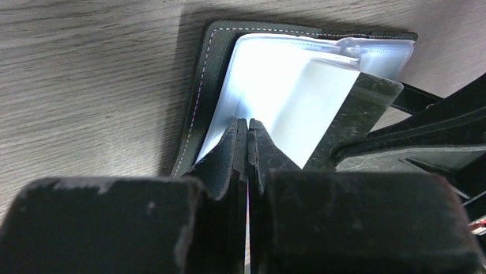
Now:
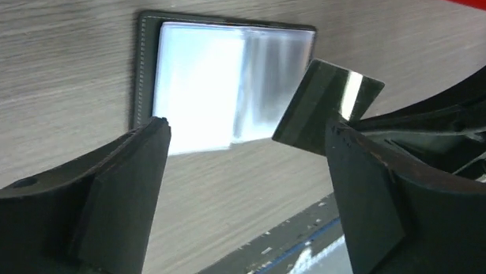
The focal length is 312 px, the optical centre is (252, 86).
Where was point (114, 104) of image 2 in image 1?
[136, 141]
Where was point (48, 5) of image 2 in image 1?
[36, 3]
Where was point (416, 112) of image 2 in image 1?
moved
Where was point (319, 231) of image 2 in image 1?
hidden
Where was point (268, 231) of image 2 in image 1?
hidden
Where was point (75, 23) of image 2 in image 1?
[85, 33]
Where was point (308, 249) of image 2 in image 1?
hidden
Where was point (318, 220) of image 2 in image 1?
hidden
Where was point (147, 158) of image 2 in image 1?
on the gripper
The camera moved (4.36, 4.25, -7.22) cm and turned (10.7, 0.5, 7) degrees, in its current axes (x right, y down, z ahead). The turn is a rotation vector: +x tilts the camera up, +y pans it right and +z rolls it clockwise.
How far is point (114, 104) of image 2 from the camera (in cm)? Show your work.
Match in image 1: (136, 141)
Lens distortion: small
Without the rotation = (136, 141) rotated by (-10.7, -0.5, -7) degrees = (138, 219)
Parallax in y = 219 - 104 = 115 px
Pixels from centre = 219 - 86 = 133 px
Depth = (focal length * move down - pixels from centre * move ahead) / parallax = (312 * 4.25 - 133 * (-7.22)) / 115 = (1326 - (-960.26)) / 115 = 2286.26 / 115 = 19.9 cm
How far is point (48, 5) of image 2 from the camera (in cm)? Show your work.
Match in image 1: (36, 3)
Lens distortion: small
Without the rotation = (36, 3) rotated by (-10.7, -0.5, -7) degrees = (32, 89)
Parallax in y = 89 - 5 = 84 px
Pixels from centre = 89 - 86 = 3 px
Depth = (focal length * move down - pixels from centre * move ahead) / parallax = (312 * 4.25 - 3 * (-7.22)) / 84 = (1326 - (-21.66)) / 84 = 1347.66 / 84 = 16.0 cm
